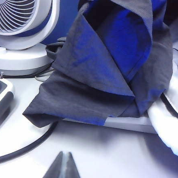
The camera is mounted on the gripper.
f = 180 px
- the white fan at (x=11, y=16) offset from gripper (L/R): left: 7 inches
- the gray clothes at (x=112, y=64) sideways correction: right: 2 inches
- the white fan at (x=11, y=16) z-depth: 18 inches
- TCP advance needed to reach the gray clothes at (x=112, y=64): 8 inches
